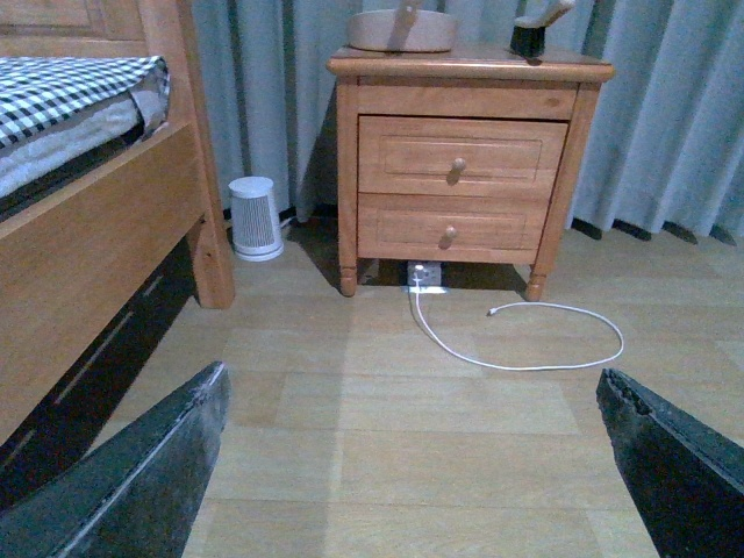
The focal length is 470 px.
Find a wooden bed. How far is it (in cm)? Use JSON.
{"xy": [81, 222], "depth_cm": 50.8}
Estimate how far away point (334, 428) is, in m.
0.744
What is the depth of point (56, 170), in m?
0.520
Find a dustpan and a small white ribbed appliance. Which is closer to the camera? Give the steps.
Dustpan: at (529, 42), depth ~ 83.9 cm
Small white ribbed appliance: at (254, 216), depth ~ 112.5 cm
Comparison: 83.9 < 112.5
Closer to the camera: dustpan
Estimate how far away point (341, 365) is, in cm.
87.0
